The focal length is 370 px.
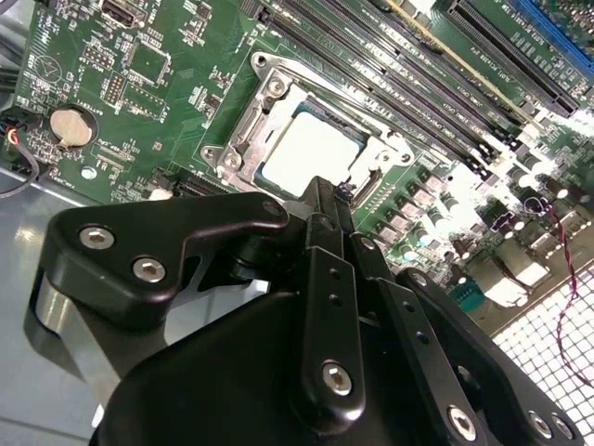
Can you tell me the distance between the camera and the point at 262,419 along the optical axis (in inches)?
2.35

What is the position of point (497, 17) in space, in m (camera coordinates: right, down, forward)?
(0.094, -0.095, 0.170)

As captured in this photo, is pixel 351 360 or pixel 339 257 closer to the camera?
pixel 351 360

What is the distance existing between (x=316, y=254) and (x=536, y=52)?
0.167 metres

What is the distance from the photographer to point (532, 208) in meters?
0.212

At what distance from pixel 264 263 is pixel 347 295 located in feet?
0.095

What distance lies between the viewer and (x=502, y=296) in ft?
0.752

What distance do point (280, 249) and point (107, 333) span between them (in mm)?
52

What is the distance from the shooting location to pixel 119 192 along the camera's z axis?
0.213 m

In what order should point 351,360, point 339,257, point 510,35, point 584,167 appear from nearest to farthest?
point 351,360
point 339,257
point 510,35
point 584,167

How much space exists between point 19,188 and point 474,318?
28.8cm

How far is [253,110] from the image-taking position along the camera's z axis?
18.3cm

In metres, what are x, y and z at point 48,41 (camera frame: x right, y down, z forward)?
(-0.115, -0.084, 0.169)

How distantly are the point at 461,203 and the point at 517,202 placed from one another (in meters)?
0.035

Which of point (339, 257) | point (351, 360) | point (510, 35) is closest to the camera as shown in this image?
point (351, 360)

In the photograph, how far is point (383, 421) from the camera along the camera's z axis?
68mm

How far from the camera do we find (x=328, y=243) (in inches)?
4.34

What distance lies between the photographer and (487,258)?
24.1cm

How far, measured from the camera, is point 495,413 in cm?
8.1

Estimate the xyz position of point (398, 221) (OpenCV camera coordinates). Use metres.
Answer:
(0.063, 0.000, 0.223)

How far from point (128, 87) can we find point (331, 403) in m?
0.179

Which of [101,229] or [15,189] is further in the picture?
[15,189]

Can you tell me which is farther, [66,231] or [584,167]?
[584,167]
